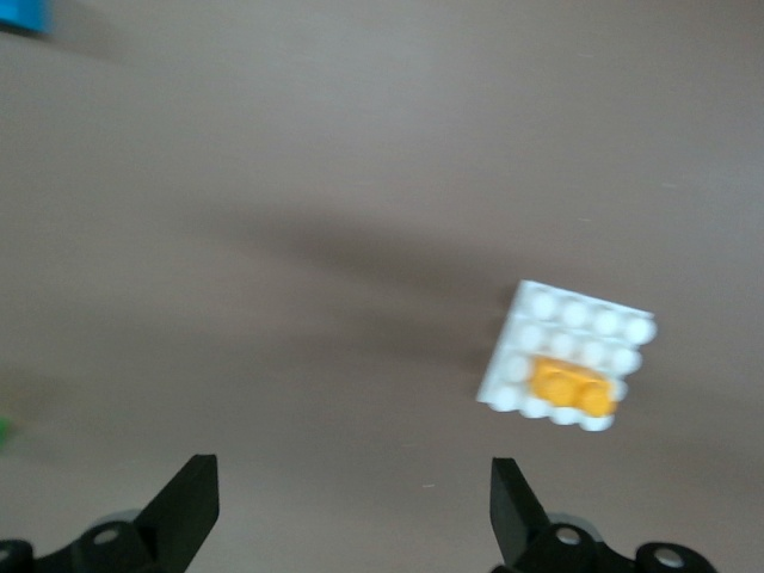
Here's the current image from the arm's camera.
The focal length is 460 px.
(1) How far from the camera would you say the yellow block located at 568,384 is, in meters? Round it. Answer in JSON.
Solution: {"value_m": 0.40}
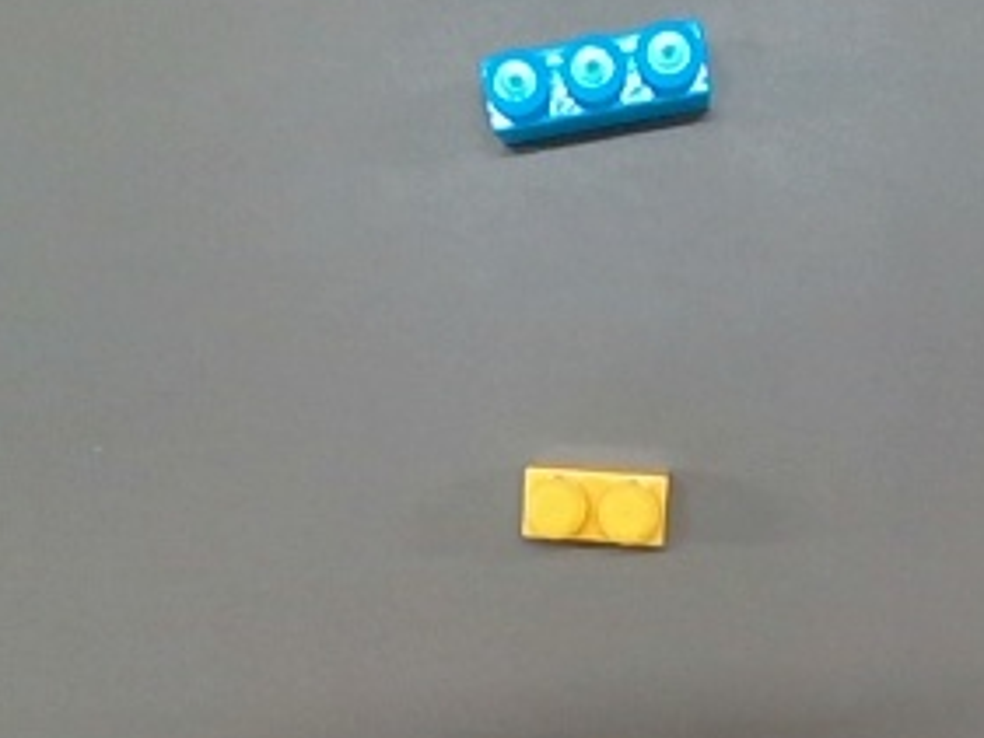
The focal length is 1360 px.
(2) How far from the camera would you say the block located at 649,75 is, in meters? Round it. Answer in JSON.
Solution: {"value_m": 0.57}
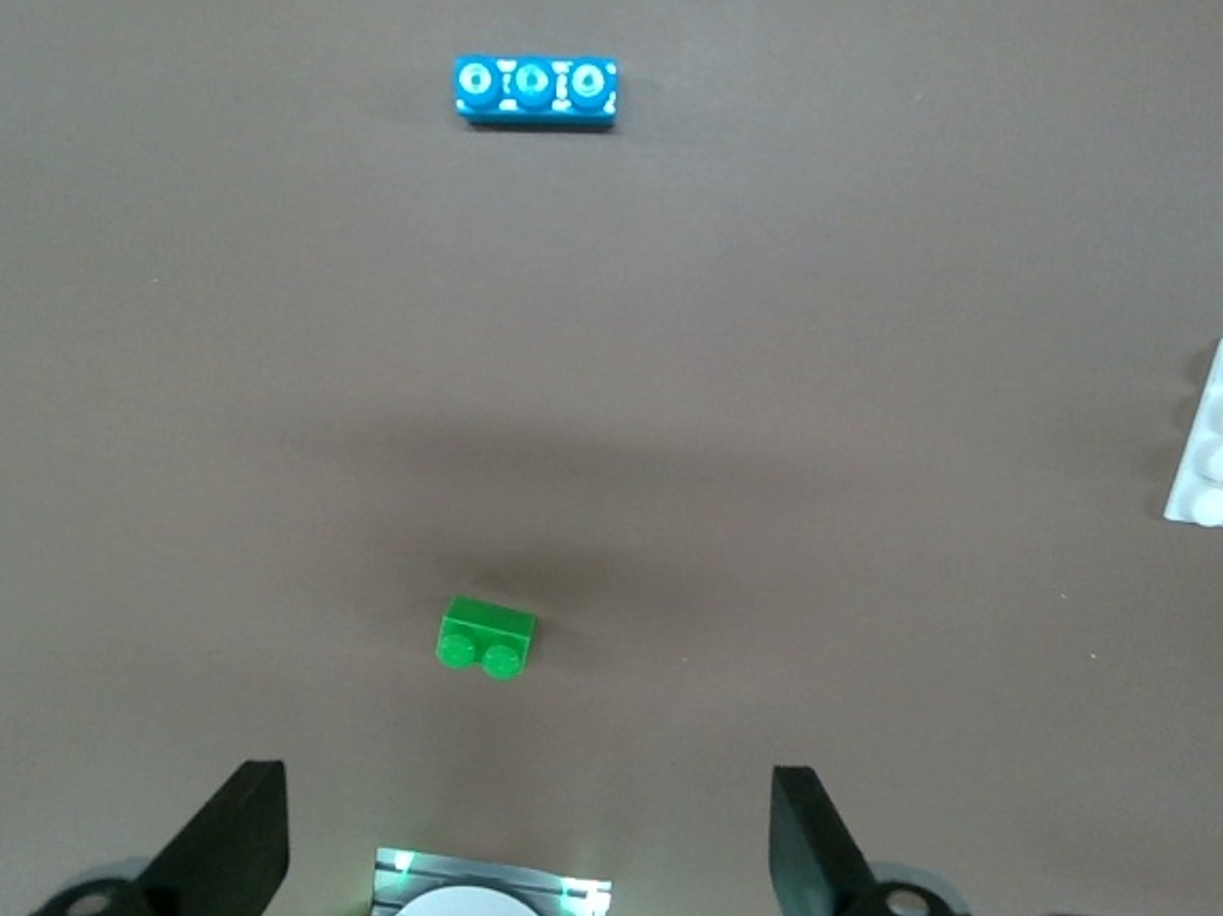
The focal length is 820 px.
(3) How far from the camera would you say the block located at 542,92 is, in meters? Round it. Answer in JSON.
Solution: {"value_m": 0.47}
